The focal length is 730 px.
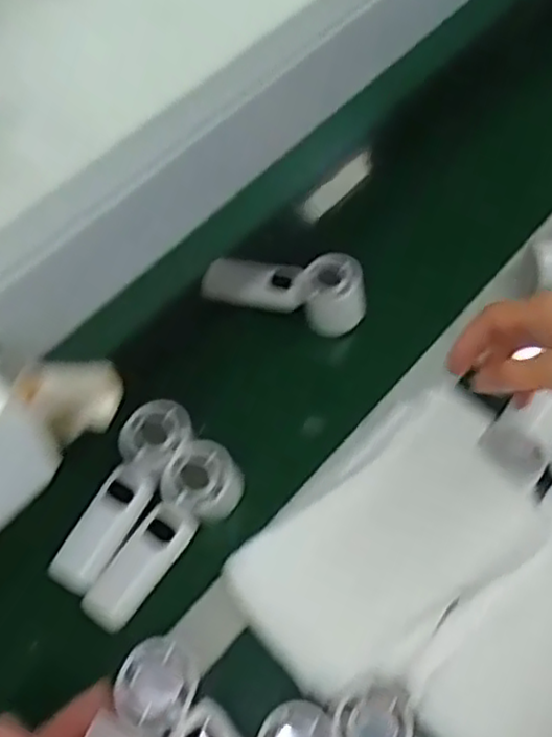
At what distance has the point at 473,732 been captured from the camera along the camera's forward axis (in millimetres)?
537

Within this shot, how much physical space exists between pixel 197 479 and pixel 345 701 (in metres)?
0.200

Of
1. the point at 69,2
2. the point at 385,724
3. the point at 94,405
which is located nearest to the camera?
the point at 94,405

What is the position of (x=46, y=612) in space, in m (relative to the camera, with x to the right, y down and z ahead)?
(-0.181, 0.192, 0.589)

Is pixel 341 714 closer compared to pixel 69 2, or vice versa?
pixel 341 714

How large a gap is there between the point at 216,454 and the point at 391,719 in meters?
0.236

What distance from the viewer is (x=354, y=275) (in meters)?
0.689

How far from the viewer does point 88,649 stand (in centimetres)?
59.2

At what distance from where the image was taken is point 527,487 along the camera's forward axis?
2.033 feet

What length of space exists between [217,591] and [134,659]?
3.30 inches

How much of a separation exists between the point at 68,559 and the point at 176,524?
0.090m

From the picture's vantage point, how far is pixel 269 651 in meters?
0.570

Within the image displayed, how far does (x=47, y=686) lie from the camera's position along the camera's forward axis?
58.2 cm

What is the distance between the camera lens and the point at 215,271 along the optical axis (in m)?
0.727

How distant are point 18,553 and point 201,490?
0.150 metres

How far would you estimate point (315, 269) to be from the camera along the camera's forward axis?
0.689 m

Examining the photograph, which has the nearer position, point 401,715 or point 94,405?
point 94,405

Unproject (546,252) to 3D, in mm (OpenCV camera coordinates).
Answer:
(262, -113, 698)

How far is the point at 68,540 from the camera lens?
60.2 centimetres

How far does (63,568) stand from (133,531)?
60 mm

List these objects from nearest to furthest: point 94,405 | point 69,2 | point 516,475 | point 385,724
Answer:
point 94,405 → point 385,724 → point 69,2 → point 516,475

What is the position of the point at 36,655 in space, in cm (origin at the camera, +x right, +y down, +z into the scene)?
(-18.7, 22.4, 58.4)

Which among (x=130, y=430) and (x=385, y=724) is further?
(x=130, y=430)
